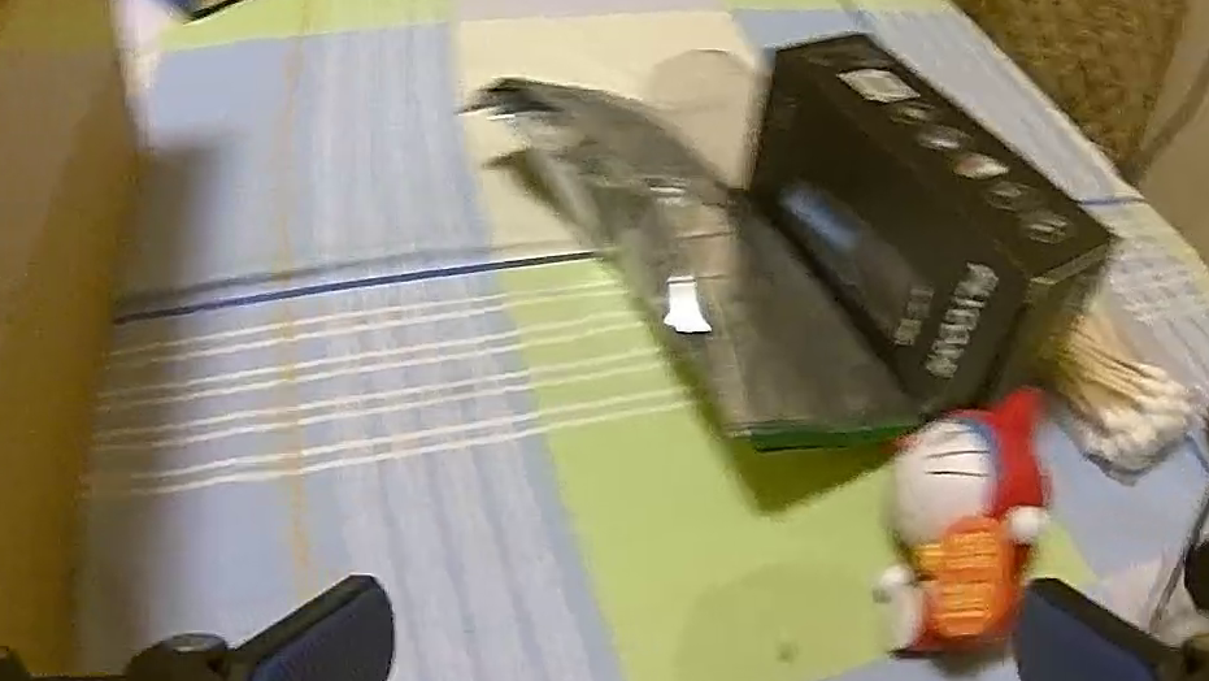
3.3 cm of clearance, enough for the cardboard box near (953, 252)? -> No.
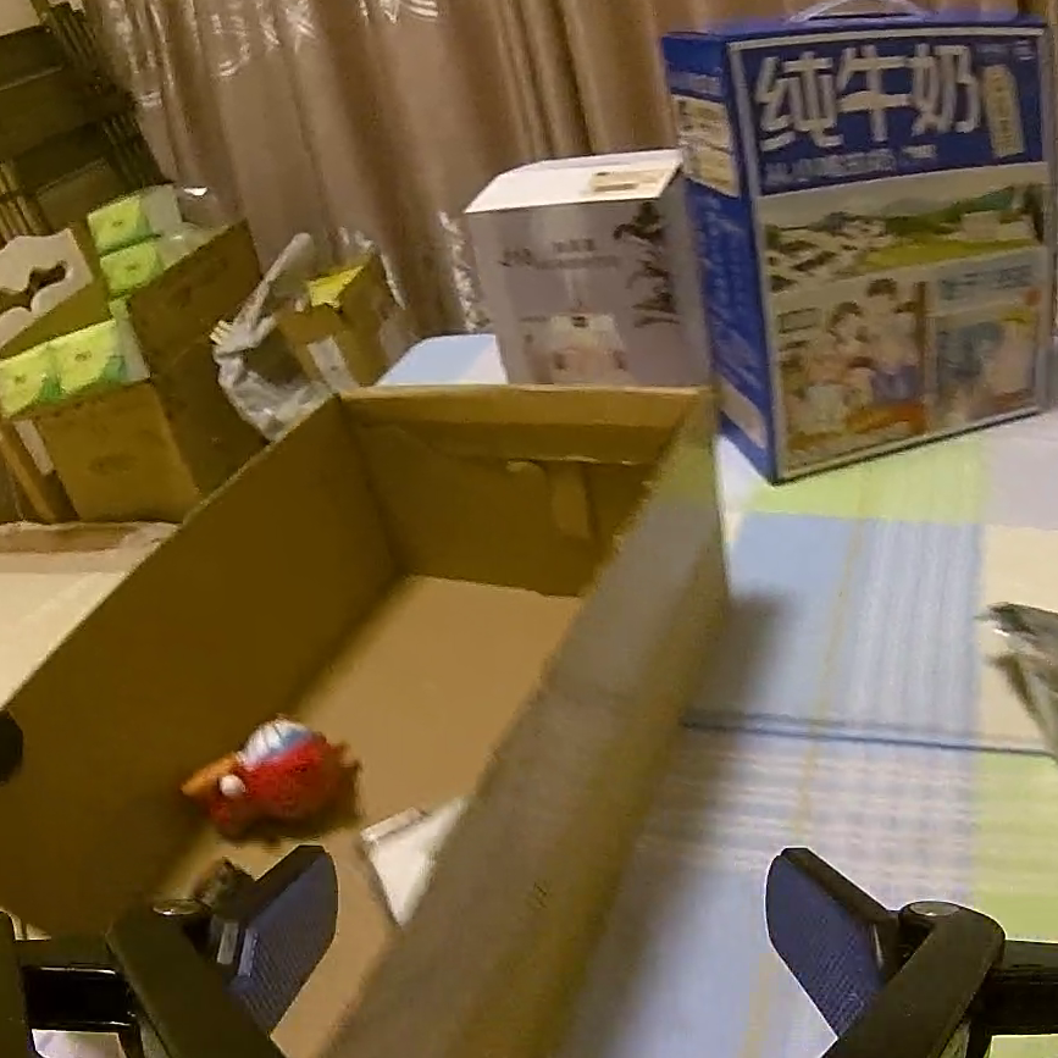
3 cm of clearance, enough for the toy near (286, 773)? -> No.
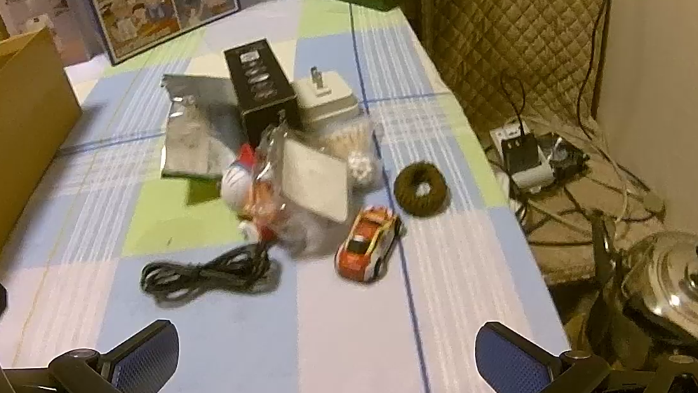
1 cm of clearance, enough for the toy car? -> No.
